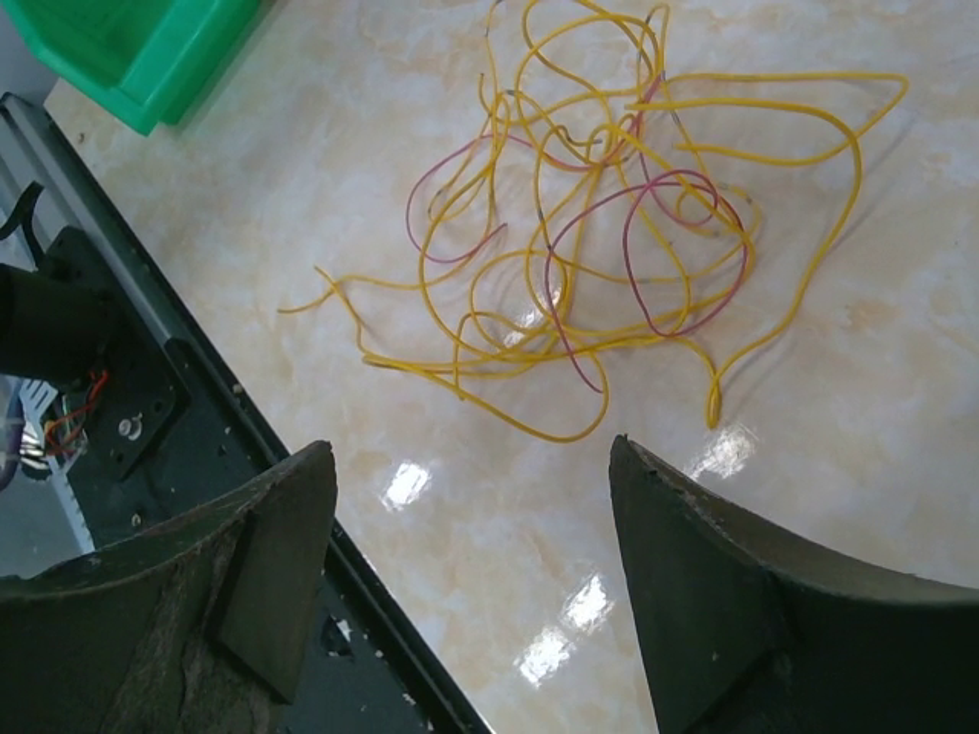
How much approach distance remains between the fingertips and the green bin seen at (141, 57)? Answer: approx. 29.7 cm
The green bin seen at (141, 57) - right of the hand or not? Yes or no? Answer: no
